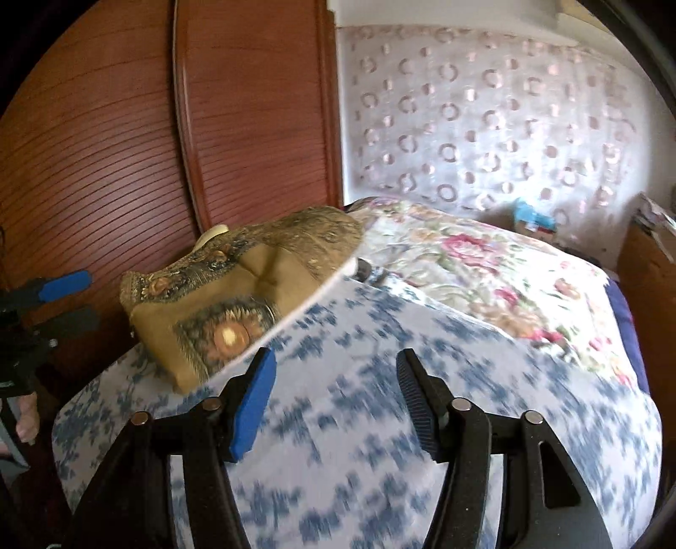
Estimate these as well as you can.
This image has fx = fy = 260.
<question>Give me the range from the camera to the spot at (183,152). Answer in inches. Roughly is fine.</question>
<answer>Estimated at 22 in.</answer>
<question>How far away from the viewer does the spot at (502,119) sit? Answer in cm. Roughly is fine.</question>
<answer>The camera is 119 cm from the spot at (502,119).</answer>
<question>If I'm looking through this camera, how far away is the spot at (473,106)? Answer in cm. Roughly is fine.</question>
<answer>Its depth is about 124 cm.</answer>
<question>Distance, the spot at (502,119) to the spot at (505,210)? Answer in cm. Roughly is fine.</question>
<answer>That's roughly 64 cm.</answer>
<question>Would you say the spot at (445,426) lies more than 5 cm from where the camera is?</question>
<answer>Yes.</answer>
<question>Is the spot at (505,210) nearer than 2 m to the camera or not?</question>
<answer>Yes.</answer>
